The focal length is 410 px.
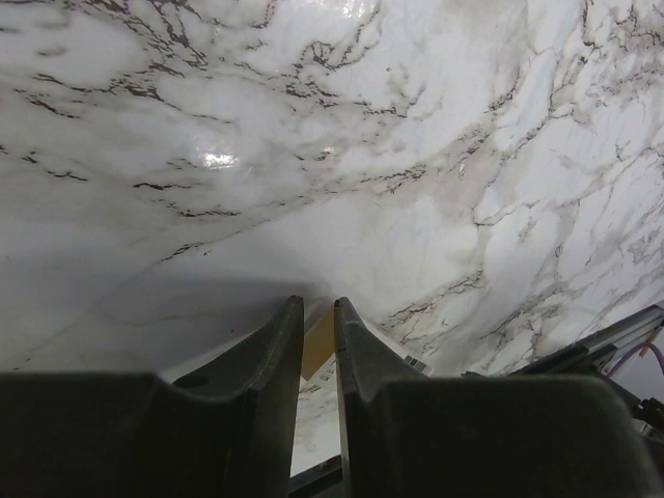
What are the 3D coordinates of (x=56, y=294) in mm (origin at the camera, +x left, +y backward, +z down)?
(69, -100, 10)

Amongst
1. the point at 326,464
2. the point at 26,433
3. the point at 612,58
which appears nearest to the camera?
the point at 26,433

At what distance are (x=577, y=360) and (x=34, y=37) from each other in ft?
1.768

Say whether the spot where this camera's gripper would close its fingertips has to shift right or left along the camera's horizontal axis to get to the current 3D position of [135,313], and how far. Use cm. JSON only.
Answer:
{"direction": "left", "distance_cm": 5.1}

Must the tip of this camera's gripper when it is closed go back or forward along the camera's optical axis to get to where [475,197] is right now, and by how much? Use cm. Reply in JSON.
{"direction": "forward", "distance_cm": 3.6}

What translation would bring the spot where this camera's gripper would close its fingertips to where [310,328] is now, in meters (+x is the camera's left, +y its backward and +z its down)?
(0.003, -0.011, 0.011)

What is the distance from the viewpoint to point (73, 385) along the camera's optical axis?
0.034 meters

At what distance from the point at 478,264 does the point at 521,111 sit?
0.081 m

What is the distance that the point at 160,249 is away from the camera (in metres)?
0.110

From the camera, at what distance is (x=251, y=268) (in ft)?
0.432

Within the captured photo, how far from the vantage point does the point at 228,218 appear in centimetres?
11.8

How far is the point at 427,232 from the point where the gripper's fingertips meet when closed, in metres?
0.061

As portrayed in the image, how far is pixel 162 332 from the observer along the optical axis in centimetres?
12.4

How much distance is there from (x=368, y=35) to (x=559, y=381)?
10.9 cm

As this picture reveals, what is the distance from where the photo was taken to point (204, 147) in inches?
4.09

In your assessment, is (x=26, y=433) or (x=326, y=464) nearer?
(x=26, y=433)

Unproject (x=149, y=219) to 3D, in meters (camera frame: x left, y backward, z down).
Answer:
(0.048, -0.105, -0.009)

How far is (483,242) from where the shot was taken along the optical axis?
8.26 inches

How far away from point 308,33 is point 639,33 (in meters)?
0.189

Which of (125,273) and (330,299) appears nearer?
(125,273)

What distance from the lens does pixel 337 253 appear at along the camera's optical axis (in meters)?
0.151

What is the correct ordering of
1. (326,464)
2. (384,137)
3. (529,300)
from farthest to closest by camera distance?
(529,300) > (326,464) > (384,137)

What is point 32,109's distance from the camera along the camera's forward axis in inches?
3.16

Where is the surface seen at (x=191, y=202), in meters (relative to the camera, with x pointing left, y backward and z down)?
(0.039, -0.109, -0.014)

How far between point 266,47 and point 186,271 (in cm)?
6.5

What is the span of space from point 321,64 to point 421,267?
0.347 feet

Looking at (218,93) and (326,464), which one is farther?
(326,464)
